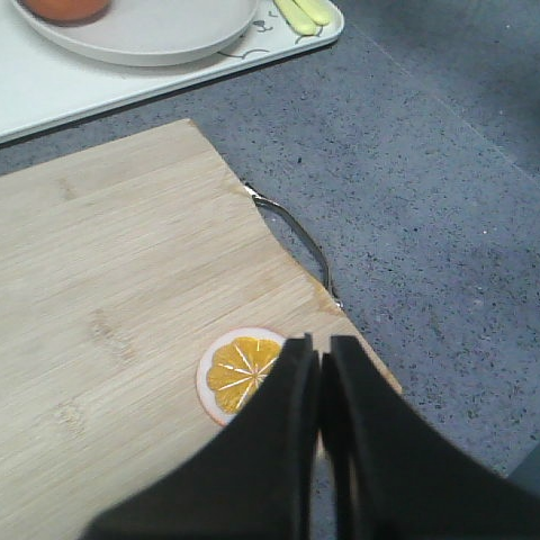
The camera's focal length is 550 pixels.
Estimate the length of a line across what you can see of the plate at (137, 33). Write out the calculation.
True size ≈ 14.9 cm
Edge pixels: (39, 33), (242, 33)
Size in pixels = 242 − 39 = 203 px
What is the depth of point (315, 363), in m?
0.119
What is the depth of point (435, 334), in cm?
34.6
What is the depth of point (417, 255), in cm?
37.9
